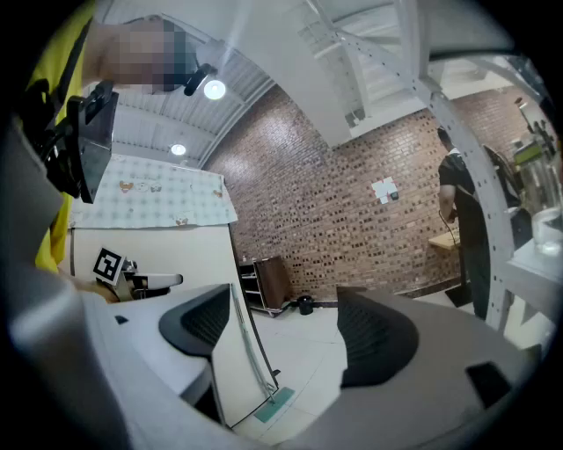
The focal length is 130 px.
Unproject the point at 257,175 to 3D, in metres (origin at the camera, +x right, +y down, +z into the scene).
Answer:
(-0.538, -1.019, 2.667)

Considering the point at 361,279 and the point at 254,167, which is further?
the point at 254,167

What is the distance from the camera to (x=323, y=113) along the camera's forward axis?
1149 millimetres

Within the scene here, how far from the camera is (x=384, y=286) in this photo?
150.2 centimetres

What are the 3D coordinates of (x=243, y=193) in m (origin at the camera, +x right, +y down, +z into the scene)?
(-0.909, -0.689, 2.933)

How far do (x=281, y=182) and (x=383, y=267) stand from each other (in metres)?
2.103

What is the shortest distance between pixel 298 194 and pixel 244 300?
1779mm

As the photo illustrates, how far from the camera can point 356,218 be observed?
169.8cm

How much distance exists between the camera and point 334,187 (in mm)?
1836

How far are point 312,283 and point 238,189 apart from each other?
8.438 feet

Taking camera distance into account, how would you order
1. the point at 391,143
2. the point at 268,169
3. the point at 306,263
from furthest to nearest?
the point at 268,169 → the point at 306,263 → the point at 391,143

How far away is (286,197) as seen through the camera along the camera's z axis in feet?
7.580

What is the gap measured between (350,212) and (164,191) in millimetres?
1978

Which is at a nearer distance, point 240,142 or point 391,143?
point 391,143

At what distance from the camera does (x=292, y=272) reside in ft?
7.753

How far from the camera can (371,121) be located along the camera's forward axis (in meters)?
1.387

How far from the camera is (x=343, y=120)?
1255 millimetres
